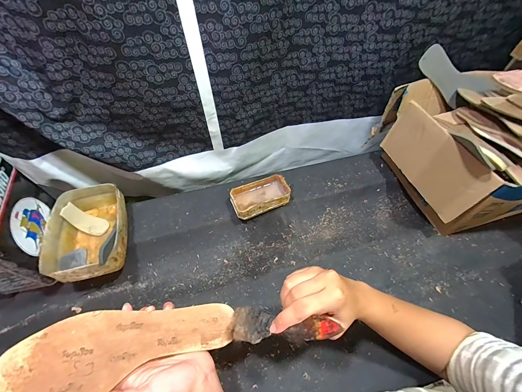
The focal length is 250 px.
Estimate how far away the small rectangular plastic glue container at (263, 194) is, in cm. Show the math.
Opposite edges: (233, 207), (289, 185)
Actual span ≈ 13.6 cm
Apparent span = √((289 - 233)² + (207 - 185)²) = 60 px
Distance from the camera = focal length × actual span / apparent span = 250 × 13.6 / 60 = 56.7 cm
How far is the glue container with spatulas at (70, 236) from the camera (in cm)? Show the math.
Opposite edges: (83, 187), (82, 280)
Actual span ≈ 18.1 cm
Apparent span = √((83 - 82)² + (280 - 187)²) = 93 px
Distance from the camera = focal length × actual span / apparent span = 250 × 18.1 / 93 = 48.7 cm
